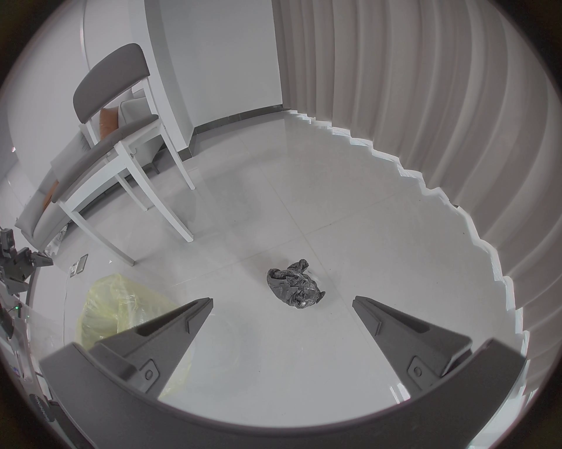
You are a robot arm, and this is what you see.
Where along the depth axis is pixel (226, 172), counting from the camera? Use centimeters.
82.8 centimeters
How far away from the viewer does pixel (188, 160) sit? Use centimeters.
104.2 centimeters
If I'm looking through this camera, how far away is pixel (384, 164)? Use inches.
29.2 inches
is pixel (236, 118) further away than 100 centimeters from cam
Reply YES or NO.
YES
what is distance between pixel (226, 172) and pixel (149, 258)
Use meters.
0.602 meters
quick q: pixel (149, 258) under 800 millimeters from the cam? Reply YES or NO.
YES
